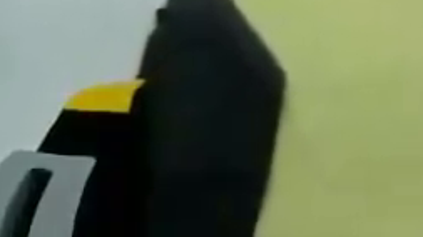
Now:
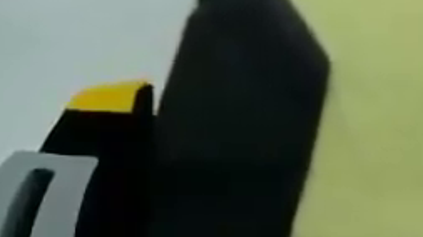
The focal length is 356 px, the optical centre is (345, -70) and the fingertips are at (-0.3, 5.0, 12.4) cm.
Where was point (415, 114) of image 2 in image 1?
[373, 122]
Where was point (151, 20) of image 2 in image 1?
[115, 39]
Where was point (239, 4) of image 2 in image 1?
[196, 24]
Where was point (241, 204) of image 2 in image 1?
[205, 214]
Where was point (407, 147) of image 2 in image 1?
[365, 156]
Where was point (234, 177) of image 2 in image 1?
[198, 188]
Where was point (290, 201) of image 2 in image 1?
[252, 210]
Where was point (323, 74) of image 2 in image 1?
[279, 87]
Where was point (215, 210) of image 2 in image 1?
[181, 220]
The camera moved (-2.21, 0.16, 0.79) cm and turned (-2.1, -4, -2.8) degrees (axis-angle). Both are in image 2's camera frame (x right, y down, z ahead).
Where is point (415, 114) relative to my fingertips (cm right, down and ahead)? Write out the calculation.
In image 1: (373, 122)
Lens distortion: too large to triangulate
Depth by eye: about 24.2 cm
Right of the camera: about 5.3 cm
Down from the camera: about 14.1 cm
Offset = (right, down, depth) - fingertips = (5.3, 14.1, 24.2) - (-0.3, 5.0, 12.4) = (5.6, 9.1, 11.8) cm
Would closing now pinch that exact spot? no
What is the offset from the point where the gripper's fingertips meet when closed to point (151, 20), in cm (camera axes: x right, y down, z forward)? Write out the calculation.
In image 1: (115, 39)
Lens distortion: too large to triangulate
Depth by eye: about 25.9 cm
Right of the camera: about -16.3 cm
Down from the camera: about 7.6 cm
Offset = (right, down, depth) - fingertips = (-16.3, 7.6, 25.9) - (-0.3, 5.0, 12.4) = (-16.0, 2.6, 13.5) cm
Would closing now pinch that exact spot? no
